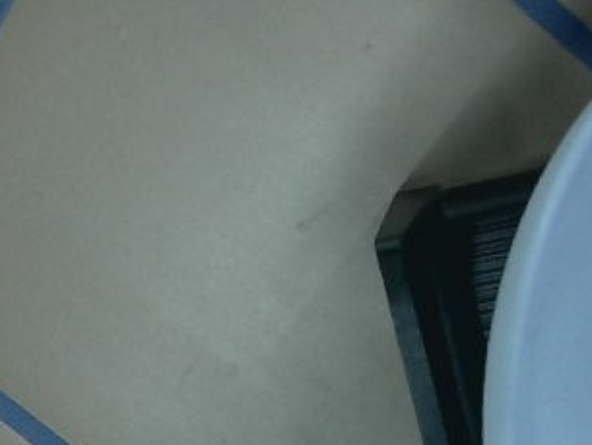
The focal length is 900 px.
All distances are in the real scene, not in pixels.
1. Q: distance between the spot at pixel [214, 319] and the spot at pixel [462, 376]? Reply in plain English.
The Euclidean distance from the spot at pixel [214, 319] to the spot at pixel [462, 376] measures 109mm.
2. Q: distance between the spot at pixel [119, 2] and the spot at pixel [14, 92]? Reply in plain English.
The Euclidean distance from the spot at pixel [119, 2] to the spot at pixel [14, 92] measures 49mm.
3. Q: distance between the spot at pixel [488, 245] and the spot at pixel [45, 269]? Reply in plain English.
The Euclidean distance from the spot at pixel [488, 245] to the spot at pixel [45, 269] measures 158mm.
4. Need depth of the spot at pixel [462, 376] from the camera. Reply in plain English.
The estimated depth of the spot at pixel [462, 376] from the camera is 248mm.
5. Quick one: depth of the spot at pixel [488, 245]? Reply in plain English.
The camera sees the spot at pixel [488, 245] at a depth of 293mm.
